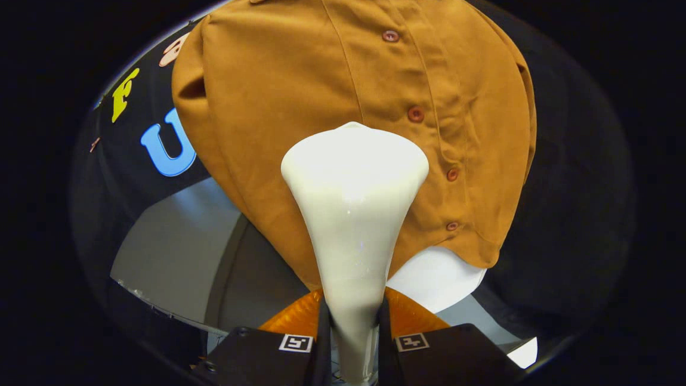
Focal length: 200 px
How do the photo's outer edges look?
Very dark, nearly black
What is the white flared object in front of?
The brown buttoned garment
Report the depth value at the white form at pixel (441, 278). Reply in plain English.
Along the camera's viewing axis, the white form at pixel (441, 278) is 28.4 centimeters out.
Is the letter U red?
No, it's blue
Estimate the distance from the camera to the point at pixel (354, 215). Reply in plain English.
Relative to the camera, the point at pixel (354, 215) sits at a depth of 11.3 centimeters.
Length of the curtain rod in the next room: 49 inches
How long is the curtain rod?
The curtain rod is 49 inches long.
